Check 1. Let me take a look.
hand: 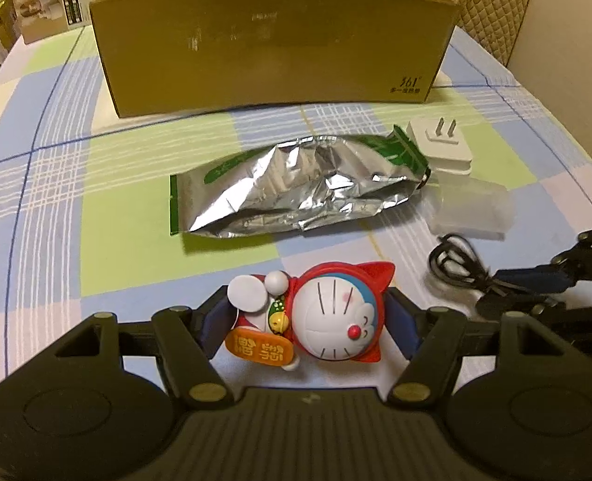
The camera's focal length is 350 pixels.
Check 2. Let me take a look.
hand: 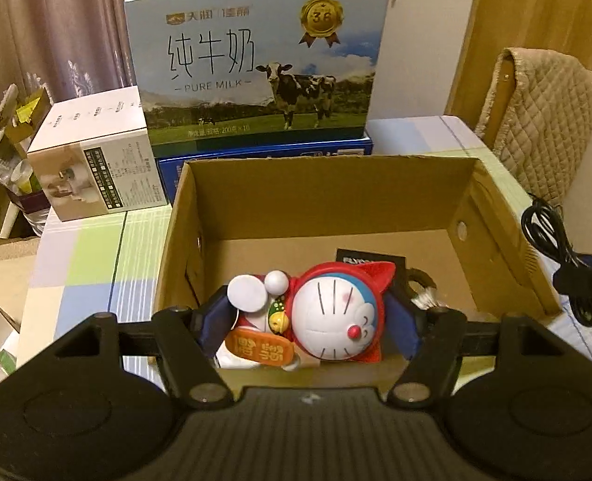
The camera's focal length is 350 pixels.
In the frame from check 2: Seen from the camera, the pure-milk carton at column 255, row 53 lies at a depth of 32.3 cm.
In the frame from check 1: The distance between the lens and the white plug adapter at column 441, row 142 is 28.4 cm.
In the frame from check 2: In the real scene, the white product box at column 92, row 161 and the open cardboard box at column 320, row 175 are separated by 28.9 cm, point to point.
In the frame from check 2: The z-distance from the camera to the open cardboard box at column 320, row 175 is 36.4 cm.
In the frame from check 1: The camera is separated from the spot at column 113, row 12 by 20.5 cm.
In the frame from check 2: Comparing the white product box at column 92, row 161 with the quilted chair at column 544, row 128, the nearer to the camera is the white product box.
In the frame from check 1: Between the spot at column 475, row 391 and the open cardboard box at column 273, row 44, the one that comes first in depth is the spot at column 475, row 391.
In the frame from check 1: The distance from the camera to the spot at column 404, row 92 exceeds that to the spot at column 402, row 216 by 6.8 cm.
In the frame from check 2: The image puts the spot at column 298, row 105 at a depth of 38.1 cm.
